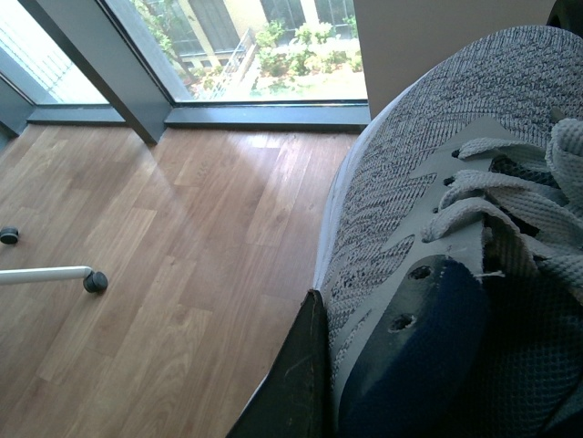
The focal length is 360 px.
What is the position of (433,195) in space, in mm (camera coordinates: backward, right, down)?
(-93, 36, -7)

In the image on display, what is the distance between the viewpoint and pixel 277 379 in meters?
0.068

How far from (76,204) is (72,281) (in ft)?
1.055

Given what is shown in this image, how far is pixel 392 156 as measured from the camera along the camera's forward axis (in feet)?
0.391

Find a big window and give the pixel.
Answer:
[256,41]

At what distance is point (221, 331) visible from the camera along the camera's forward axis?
0.838m

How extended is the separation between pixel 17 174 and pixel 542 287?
1.849 metres

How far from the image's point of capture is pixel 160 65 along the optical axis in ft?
4.010

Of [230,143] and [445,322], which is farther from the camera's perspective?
[230,143]

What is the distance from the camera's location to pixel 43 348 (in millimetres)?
973

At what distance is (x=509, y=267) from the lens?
7.5 cm

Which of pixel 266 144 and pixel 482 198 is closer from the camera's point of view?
pixel 482 198

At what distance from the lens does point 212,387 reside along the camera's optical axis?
2.541ft

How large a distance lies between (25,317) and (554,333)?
4.272ft

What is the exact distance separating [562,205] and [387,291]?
0.161 ft

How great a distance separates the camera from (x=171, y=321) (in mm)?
895

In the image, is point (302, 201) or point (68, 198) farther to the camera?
point (68, 198)

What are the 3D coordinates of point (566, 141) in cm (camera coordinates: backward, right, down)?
(-8.3, 6.4, -1.9)
